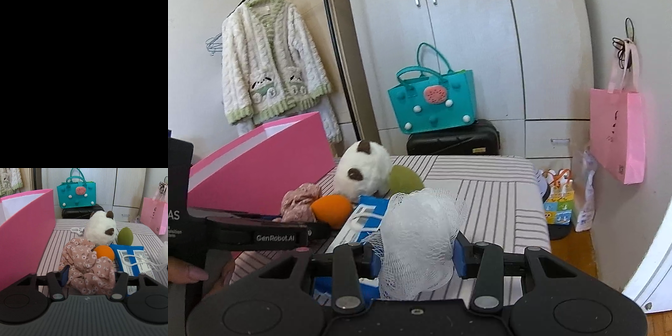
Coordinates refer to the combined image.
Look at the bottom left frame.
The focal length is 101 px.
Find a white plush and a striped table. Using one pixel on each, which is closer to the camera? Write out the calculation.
White plush: at (101, 230), depth: about 18.7 cm
Striped table: at (133, 228), depth: about 31.3 cm
Comparison: 18.7 < 31.3
Closer to the camera: white plush
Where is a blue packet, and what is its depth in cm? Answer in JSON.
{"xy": [130, 258], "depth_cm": 17.7}
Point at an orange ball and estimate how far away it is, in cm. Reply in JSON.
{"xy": [104, 252], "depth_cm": 16.0}
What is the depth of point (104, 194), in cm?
88.9
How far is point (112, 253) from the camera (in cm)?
16.2
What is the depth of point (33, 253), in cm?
15.4
